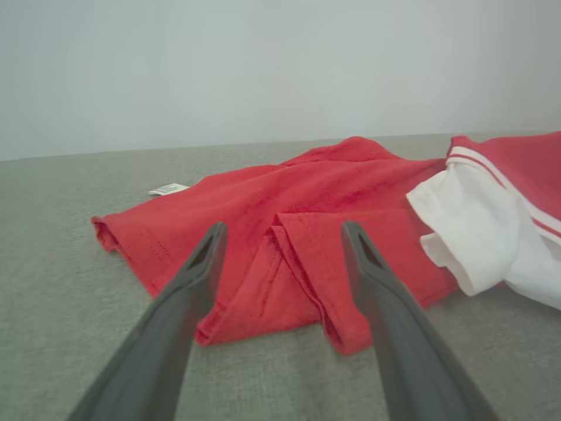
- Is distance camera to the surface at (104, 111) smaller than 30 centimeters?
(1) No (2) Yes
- 1
